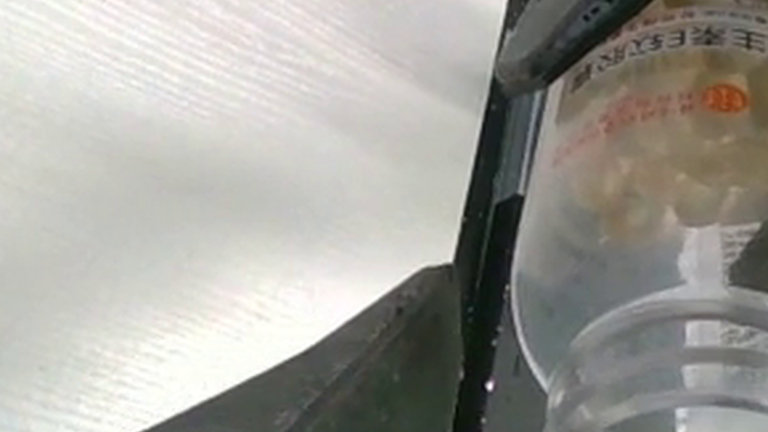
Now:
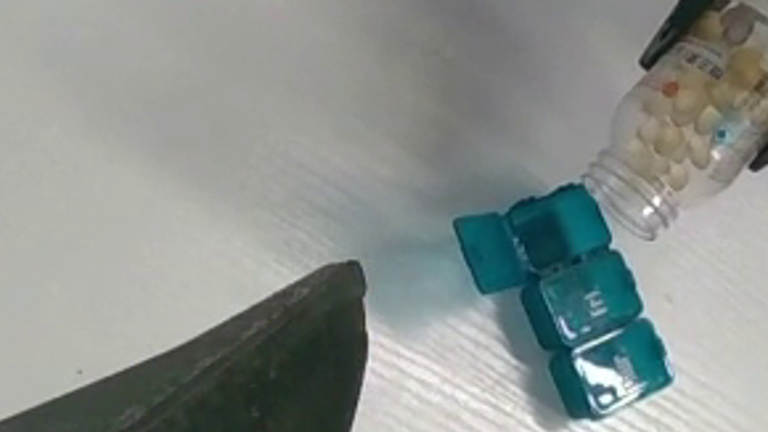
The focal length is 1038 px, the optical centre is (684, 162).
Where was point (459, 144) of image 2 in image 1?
out of view
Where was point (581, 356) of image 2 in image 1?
out of view
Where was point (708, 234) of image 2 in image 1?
hidden
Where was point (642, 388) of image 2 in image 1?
out of view
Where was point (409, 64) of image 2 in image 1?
out of view
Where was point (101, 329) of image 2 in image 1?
out of view
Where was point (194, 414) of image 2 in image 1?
on the gripper
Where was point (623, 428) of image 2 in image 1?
out of view
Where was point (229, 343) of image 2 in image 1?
on the gripper
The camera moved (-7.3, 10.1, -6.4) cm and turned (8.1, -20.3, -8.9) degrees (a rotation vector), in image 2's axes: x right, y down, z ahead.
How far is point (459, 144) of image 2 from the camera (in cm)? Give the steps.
Match in image 1: out of view, so can't triangulate
Estimated depth ≈ 41.4 cm
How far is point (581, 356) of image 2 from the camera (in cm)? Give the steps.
Match in image 1: out of view, so can't triangulate
Estimated depth ≈ 38.9 cm
